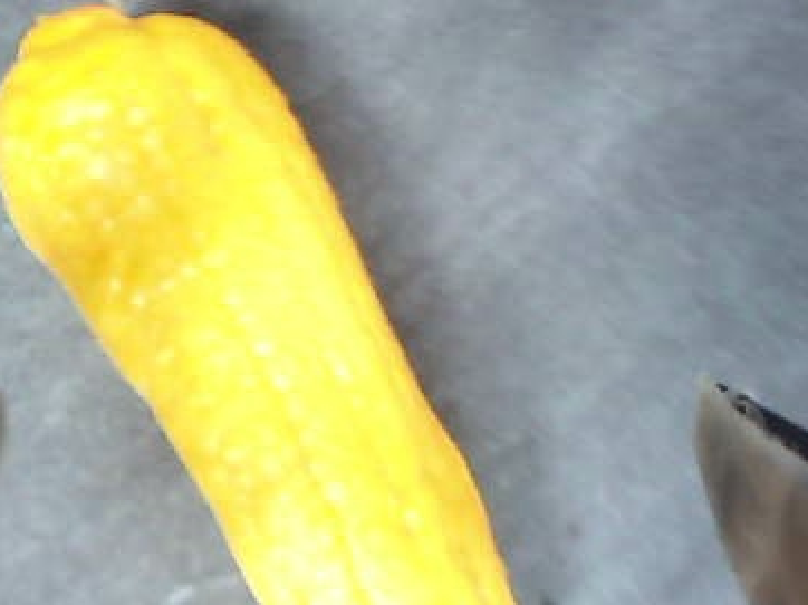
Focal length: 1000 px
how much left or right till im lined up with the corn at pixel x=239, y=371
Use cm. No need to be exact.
2 cm left
